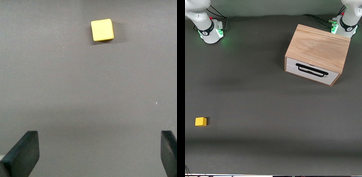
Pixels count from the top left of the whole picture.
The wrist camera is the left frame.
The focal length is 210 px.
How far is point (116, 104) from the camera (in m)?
0.589
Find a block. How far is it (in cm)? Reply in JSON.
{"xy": [102, 30], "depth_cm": 52.5}
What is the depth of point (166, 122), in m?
0.582
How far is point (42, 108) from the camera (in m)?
0.607
